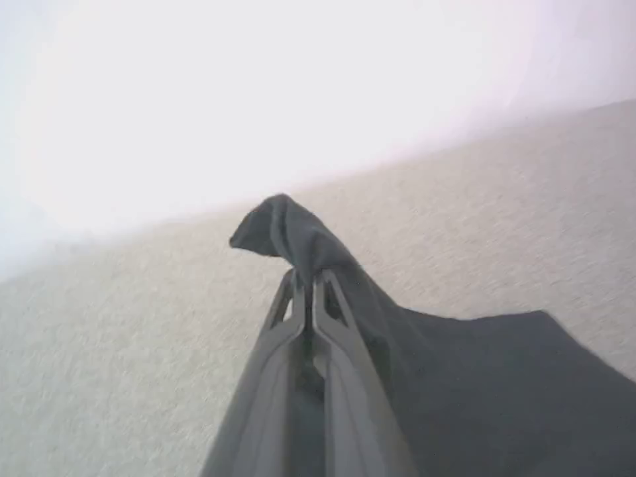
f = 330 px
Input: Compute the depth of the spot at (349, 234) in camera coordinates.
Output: 13 inches.
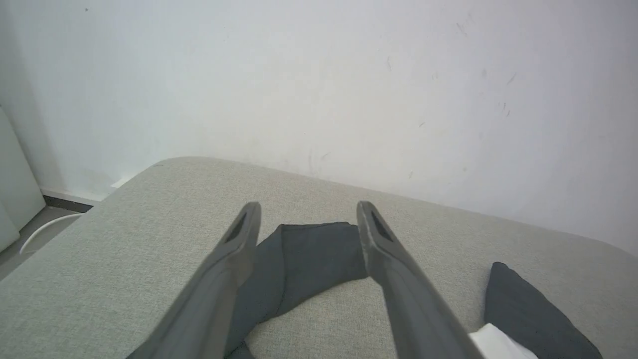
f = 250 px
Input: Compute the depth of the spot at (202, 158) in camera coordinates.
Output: 21 inches.
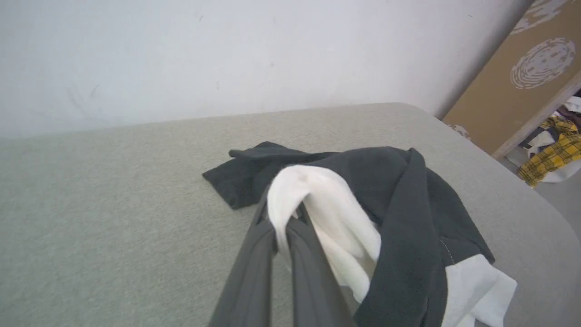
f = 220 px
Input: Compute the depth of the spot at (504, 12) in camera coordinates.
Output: 29 inches.
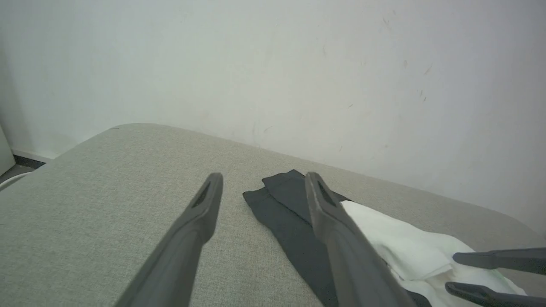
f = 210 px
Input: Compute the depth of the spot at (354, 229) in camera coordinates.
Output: 3 inches.
